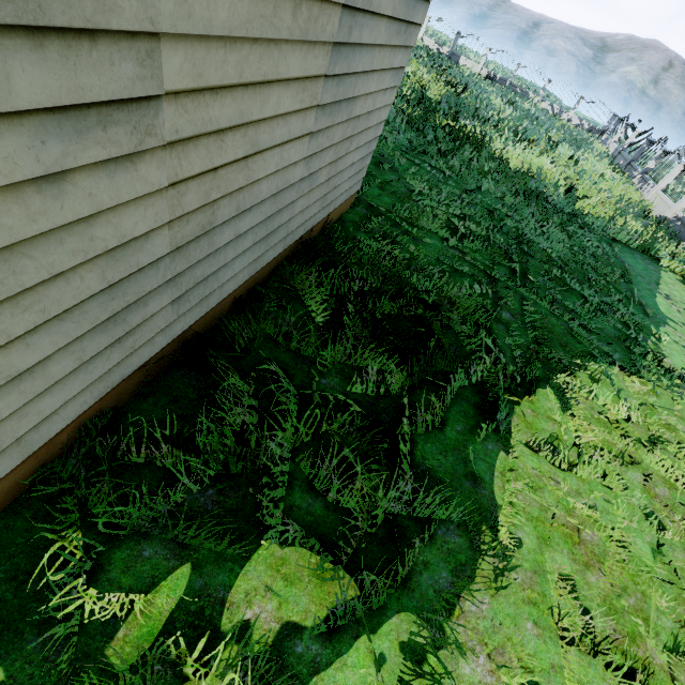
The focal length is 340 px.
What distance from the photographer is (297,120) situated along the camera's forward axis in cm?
315

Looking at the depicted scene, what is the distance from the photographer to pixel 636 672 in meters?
3.03

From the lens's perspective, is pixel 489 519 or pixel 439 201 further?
pixel 439 201

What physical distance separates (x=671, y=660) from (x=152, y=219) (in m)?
5.58

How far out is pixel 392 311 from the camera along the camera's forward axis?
16.8 feet

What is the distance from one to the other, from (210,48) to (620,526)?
5851 millimetres

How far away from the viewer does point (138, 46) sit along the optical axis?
1538mm

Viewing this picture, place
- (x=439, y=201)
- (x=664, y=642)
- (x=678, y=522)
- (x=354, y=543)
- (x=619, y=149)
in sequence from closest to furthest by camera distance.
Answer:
(x=354, y=543) → (x=664, y=642) → (x=678, y=522) → (x=439, y=201) → (x=619, y=149)

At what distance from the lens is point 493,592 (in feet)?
10.1

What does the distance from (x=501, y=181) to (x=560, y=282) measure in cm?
536

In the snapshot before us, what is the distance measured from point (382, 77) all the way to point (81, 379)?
197 inches

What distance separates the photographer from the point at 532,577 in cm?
328

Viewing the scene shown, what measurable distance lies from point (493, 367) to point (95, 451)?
4.83 m

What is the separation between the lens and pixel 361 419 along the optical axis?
3.78 metres

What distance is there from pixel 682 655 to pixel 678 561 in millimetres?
1055

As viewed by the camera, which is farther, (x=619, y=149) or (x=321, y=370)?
(x=619, y=149)

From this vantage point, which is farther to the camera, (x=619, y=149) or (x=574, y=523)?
(x=619, y=149)

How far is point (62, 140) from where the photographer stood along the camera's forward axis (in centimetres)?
145

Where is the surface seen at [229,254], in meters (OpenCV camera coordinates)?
(-1.09, -0.85, 3.31)

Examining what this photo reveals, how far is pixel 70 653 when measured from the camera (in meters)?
2.03

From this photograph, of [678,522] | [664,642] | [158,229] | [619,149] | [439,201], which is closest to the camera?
[158,229]

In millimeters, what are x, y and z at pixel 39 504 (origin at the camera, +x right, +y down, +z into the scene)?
(-2147, 1148, 2424)

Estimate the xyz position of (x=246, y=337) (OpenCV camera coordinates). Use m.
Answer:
(-1.11, -0.06, 3.97)
